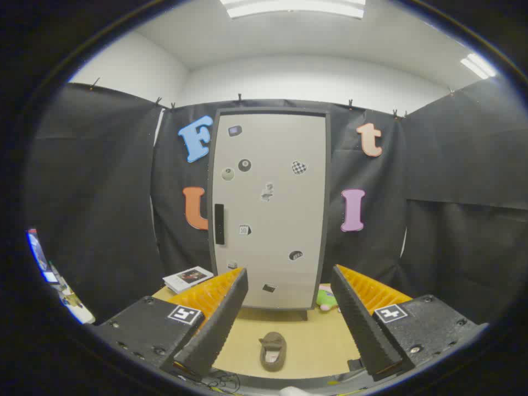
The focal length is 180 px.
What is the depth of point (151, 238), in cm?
96.8
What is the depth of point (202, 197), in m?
1.044
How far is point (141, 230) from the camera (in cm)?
89.6
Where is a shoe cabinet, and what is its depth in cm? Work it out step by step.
Pixel: (270, 209)
Endpoints: (207, 203), (327, 211)
Apparent size = √((327 - 207)² + (211 - 203)²) = 120 px
Physical size ≈ 38.6 cm
Distance = focal length · physical size / apparent size = 180 · 38.6 / 120 = 57.9 cm
